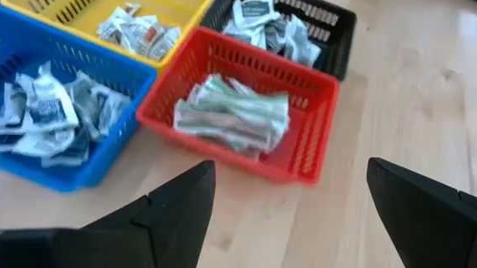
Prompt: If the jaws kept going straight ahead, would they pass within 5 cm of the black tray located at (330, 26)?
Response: No

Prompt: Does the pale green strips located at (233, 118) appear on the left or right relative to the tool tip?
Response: Left

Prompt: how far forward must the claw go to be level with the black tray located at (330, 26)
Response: Around 260 mm

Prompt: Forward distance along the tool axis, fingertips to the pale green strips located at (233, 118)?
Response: Around 133 mm

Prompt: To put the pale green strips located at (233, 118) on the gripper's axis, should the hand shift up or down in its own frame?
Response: Down

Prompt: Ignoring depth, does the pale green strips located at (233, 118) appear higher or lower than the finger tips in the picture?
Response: Higher

